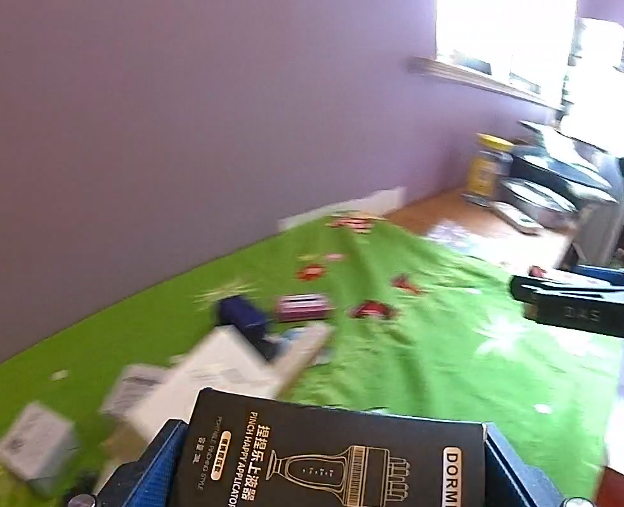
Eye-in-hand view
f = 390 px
(1) If you measured from the camera, would point (579, 350) or the black DORMI box at (336, 487) be closer?
[A] the black DORMI box at (336, 487) [B] point (579, 350)
Solution: [A] the black DORMI box at (336, 487)
(2) In three-dimensional space, how far apart are the black DORMI box at (336, 487) and point (579, 350)?
[A] 18.4 centimeters [B] 38.9 centimeters
Solution: [B] 38.9 centimeters
(3) distance from camera to point (346, 114)?
[A] 53.1 centimeters [B] 138.5 centimeters [C] 85.7 centimeters [D] 223.8 centimeters
Solution: [A] 53.1 centimeters
(4) Tell me: point (21, 202) or point (161, 267), which is nearer the camera?
[A] point (21, 202) [B] point (161, 267)
Solution: [A] point (21, 202)
(5) Checking: how far is point (361, 33) from my camera right now?
[A] 9.3 centimeters [B] 16.1 centimeters [C] 27.9 centimeters [D] 48.3 centimeters
Solution: [D] 48.3 centimeters
(6) Where along the depth axis is point (372, 68), counting from the camera?
[A] 52.9 centimeters [B] 11.0 centimeters [C] 31.3 centimeters [D] 18.5 centimeters
Solution: [A] 52.9 centimeters
(7) Need depth of point (236, 92) from the camera.
[A] 120.5 centimeters [B] 38.9 centimeters [C] 212.3 centimeters [D] 68.5 centimeters
Solution: [B] 38.9 centimeters
(8) Kindly provide the distance between point (361, 33) and point (161, 267).
[A] 40.1 centimeters [B] 56.7 centimeters
Solution: [A] 40.1 centimeters
